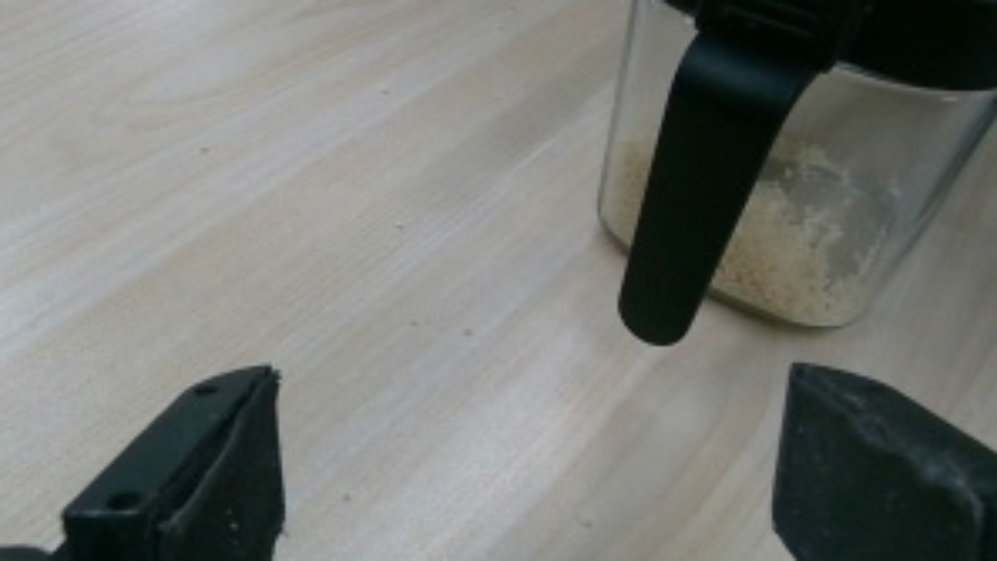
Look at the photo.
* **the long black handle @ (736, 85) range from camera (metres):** 0.114
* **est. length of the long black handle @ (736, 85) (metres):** 0.056
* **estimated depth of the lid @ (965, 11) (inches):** 4.3
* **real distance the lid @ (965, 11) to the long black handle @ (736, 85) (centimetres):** 3.5
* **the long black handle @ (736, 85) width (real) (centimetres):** 1.7
